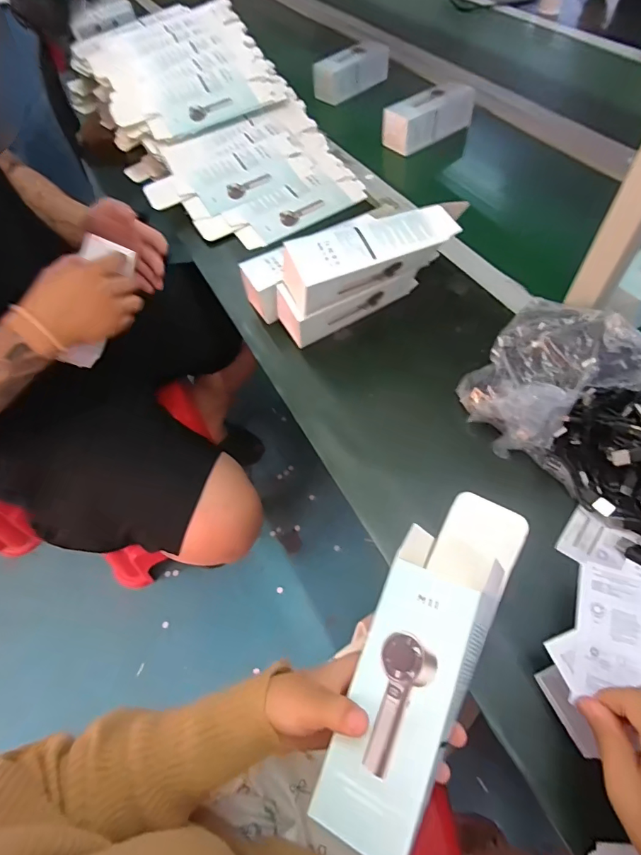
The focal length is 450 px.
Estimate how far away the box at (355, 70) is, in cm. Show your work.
Opposite edges: (313, 90), (389, 53)
Real size ≈ 17.8 cm
Apparent size = √((389 − 313)² + (90 − 53)²) = 85 px
Distance = focal length × real size ÷ apparent size = 450 × 17.8 ÷ 85 = 94.2 cm
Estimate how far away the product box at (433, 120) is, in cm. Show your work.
Opposite edges: (381, 138), (475, 96)
Real size ≈ 18.6 cm
Apparent size = √((475 − 381)² + (138 − 96)²) = 103 px
Distance = focal length × real size ÷ apparent size = 450 × 18.6 ÷ 103 = 81.3 cm
